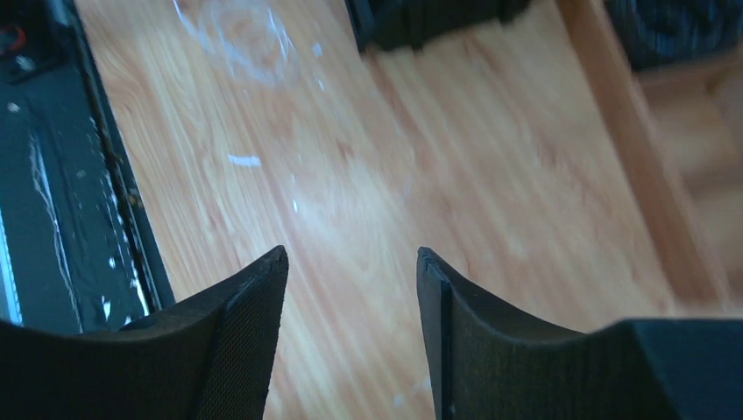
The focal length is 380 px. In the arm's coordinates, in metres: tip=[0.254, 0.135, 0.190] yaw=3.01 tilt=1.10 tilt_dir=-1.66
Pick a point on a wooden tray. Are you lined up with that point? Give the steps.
Wooden tray: pixel (669, 107)
Where the gripper would land, going straight down: (383, 279)
Gap right in the image: about 0.254 m
Gap up in the image: about 0.146 m
Image right, in the arm's axes = (cos(yaw), sin(yaw)) = (cos(3.01), sin(3.01)) = (-0.991, 0.131)
Image up, in the arm's axes = (-sin(yaw), cos(yaw)) = (-0.131, -0.991)
Move = gap right * image right + gap up * image up = 0.254 * (-0.991, 0.131) + 0.146 * (-0.131, -0.991) = (-0.271, -0.111) m
Target = tip + move = (0.254, 0.135) + (-0.271, -0.111) = (-0.017, 0.024) m
Distance to move = sqrt((-0.271)^2 + (-0.111)^2) = 0.293 m
Lined up (within 0.02 m)? 0.293 >= 0.02, so no
